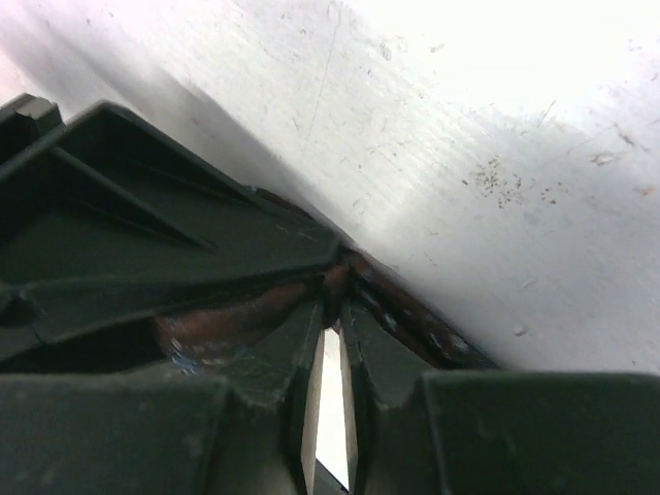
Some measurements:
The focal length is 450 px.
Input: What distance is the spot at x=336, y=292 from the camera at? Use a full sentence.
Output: The spot at x=336, y=292 lies at roughly 13.9 centimetres from the camera.
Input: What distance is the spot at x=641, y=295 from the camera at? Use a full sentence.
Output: The spot at x=641, y=295 lies at roughly 8.6 centimetres from the camera.
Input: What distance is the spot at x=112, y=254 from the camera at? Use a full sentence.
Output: The spot at x=112, y=254 lies at roughly 12.0 centimetres from the camera.
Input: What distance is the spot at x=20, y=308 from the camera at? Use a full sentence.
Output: The spot at x=20, y=308 lies at roughly 9.8 centimetres from the camera.
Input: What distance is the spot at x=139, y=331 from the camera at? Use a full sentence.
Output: The spot at x=139, y=331 lies at roughly 13.2 centimetres from the camera.
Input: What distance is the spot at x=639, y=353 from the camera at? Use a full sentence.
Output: The spot at x=639, y=353 lies at roughly 9.4 centimetres from the camera.
